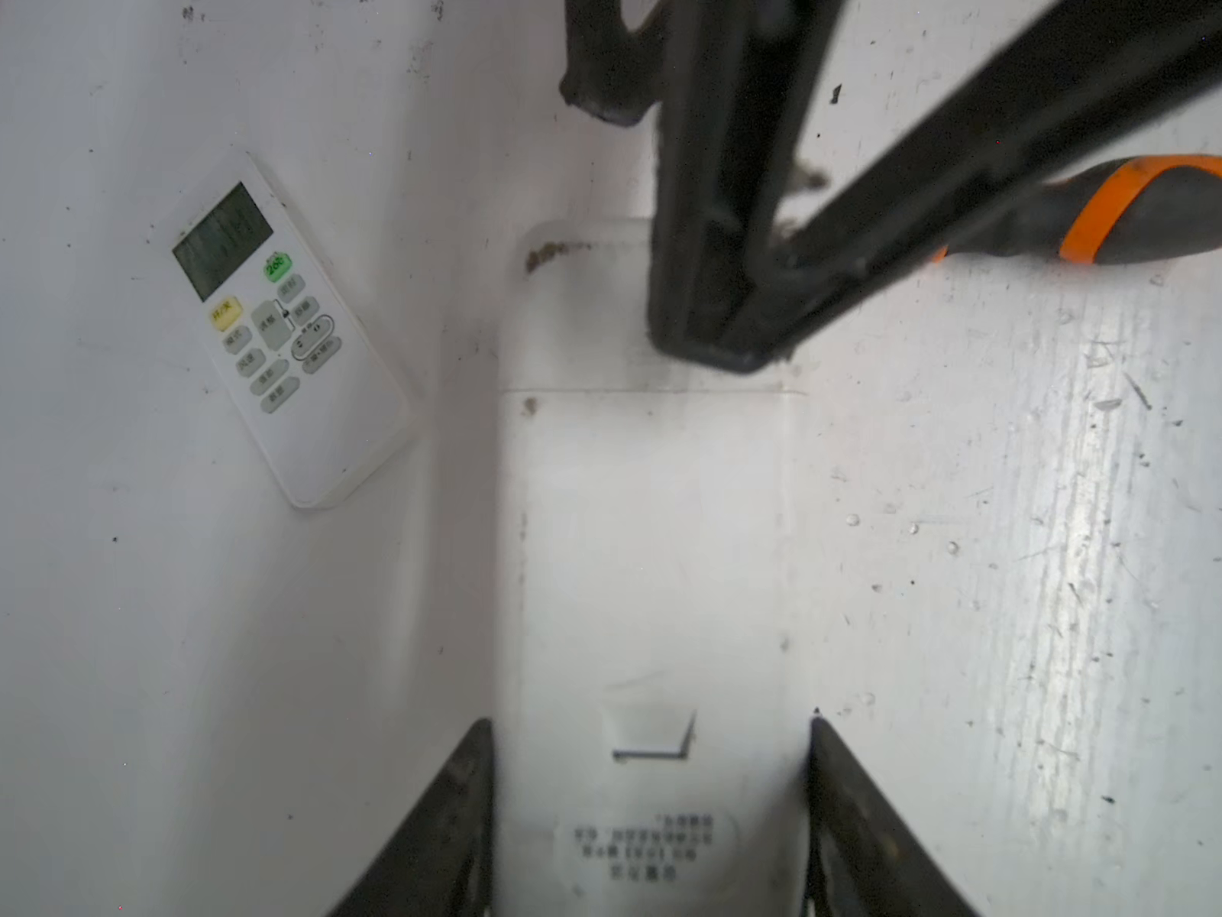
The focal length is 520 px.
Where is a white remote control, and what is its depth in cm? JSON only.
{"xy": [651, 555], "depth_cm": 8.4}
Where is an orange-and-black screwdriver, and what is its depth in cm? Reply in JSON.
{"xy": [1155, 209], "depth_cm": 13.3}
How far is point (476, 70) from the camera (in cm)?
20.0
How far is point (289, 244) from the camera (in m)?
0.191
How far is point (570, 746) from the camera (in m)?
0.083
